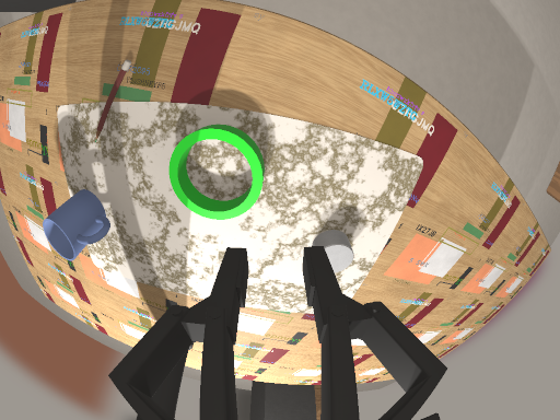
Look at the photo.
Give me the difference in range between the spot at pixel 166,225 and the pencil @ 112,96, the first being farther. The depth of the spot at pixel 166,225 exceeds that of the pencil @ 112,96 by 9.4 cm.
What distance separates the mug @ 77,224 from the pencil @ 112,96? Going straight from the mug @ 77,224 to the pencil @ 112,96 covers 16.2 cm.
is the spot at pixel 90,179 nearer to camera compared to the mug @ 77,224 No
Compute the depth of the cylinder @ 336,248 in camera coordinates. The range from the camera to the cylinder @ 336,248 is 24.2 cm.
